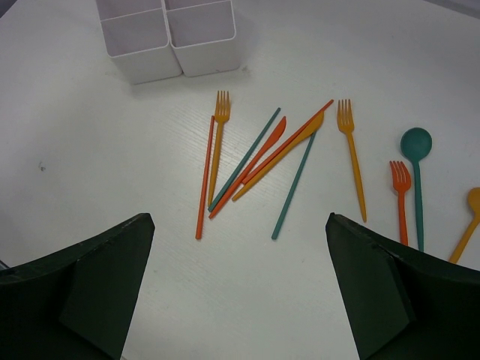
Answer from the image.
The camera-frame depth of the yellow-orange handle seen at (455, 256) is 36.6 centimeters.
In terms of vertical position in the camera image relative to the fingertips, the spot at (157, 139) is further up.
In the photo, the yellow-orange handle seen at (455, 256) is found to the right of the gripper.
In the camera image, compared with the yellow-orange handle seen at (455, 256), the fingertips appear higher.
